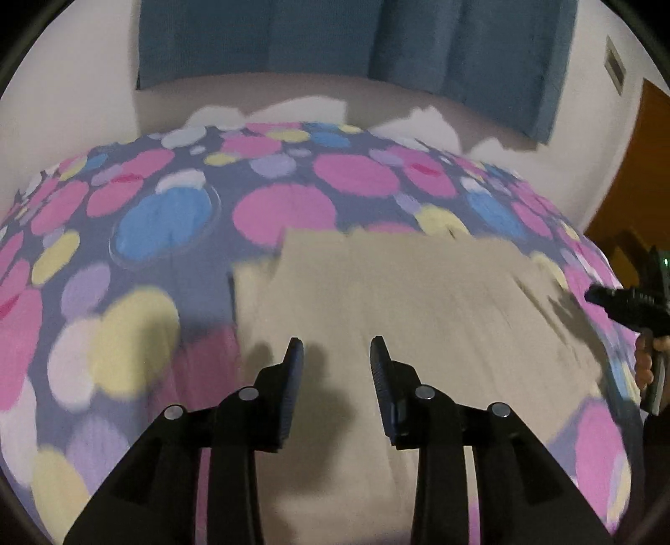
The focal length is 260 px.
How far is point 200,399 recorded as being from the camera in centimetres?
14.5

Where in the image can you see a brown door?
[641,159]

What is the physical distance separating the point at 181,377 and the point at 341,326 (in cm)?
13.3

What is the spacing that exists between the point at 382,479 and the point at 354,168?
440 mm

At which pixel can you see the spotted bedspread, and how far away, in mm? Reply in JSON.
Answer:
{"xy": [176, 218], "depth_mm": 267}

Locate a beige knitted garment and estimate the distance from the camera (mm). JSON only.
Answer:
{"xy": [411, 302], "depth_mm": 237}

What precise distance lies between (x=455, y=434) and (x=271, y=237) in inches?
10.02

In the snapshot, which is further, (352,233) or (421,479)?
(352,233)

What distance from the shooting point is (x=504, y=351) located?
20.9cm

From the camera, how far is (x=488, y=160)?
815 mm

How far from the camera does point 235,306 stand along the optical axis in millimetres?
204

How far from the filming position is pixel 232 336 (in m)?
0.18

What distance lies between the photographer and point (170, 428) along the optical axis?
5.4 centimetres

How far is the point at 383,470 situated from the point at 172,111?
775 millimetres

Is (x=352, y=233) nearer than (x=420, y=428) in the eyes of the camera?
No

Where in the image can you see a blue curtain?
(335, 50)

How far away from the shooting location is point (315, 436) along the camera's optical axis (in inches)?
5.53

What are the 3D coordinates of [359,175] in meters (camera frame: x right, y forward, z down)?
(0.038, 0.407, -0.174)

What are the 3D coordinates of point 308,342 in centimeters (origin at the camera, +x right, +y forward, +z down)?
(-2.1, 18.9, 4.8)

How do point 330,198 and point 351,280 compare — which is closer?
point 351,280

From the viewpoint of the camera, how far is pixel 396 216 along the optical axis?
1.131 feet
